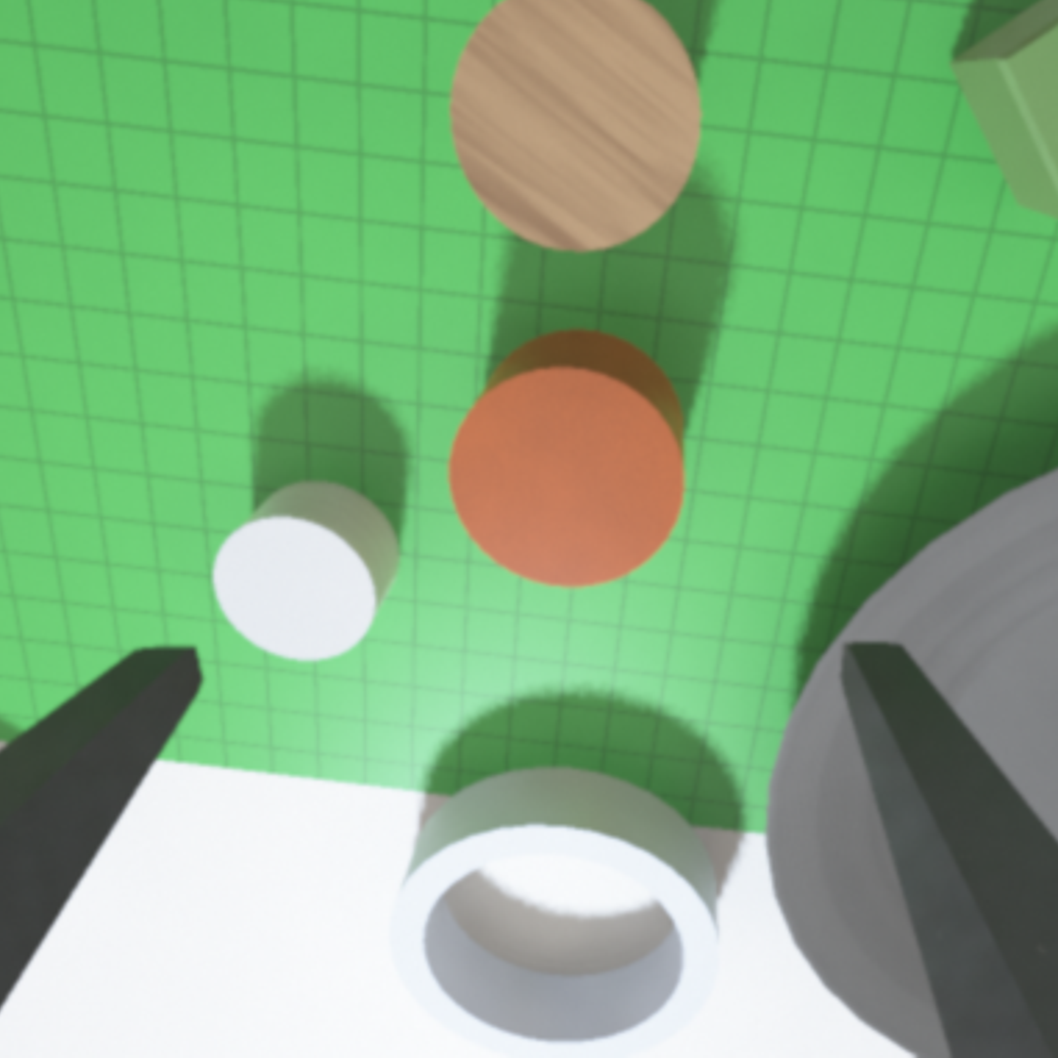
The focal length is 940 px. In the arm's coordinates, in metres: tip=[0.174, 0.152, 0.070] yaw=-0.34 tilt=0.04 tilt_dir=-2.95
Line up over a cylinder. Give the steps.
Cylinder: pixel (570, 459)
Going straight down, the gripper lands at: (578, 442)
Gap right in the picture: about -0.002 m
Gap up in the picture: about -0.004 m
Picture right, in the arm's axes = (cos(yaw), sin(yaw)) = (cos(-0.34), sin(-0.34)) = (0.943, -0.333)
Picture up, in the arm's axes = (-sin(yaw), cos(yaw)) = (0.333, 0.943)
Move = gap right * picture right + gap up * picture up = -0.002 * (0.943, -0.333) + (-0.004) * (0.333, 0.943) = (-0.003, -0.003) m
New position = tip + move = (0.174, 0.152) + (-0.003, -0.003) = (0.171, 0.149) m
Distance to move = sqrt((-0.003)^2 + (-0.003)^2) = 0.004 m
Lined up already (within 0.02 m)? 0.004 < 0.02, so yes
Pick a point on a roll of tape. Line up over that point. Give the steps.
Roll of tape: pixel (540, 998)
Going straight down, the gripper lands at: (578, 442)
Gap right in the picture: about -0.023 m
Gap up in the picture: about -0.197 m
Picture right, in the arm's axes = (cos(yaw), sin(yaw)) = (cos(-0.34), sin(-0.34)) = (0.943, -0.333)
Picture up, in the arm's axes = (-sin(yaw), cos(yaw)) = (0.333, 0.943)
Move = gap right * picture right + gap up * picture up = -0.023 * (0.943, -0.333) + (-0.197) * (0.333, 0.943) = (-0.087, -0.178) m
New position = tip + move = (0.174, 0.152) + (-0.087, -0.178) = (0.087, -0.026) m
Distance to move = sqrt((-0.087)^2 + (-0.178)^2) = 0.198 m
Lined up already (within 0.02 m)? 0.198 >= 0.02, so no
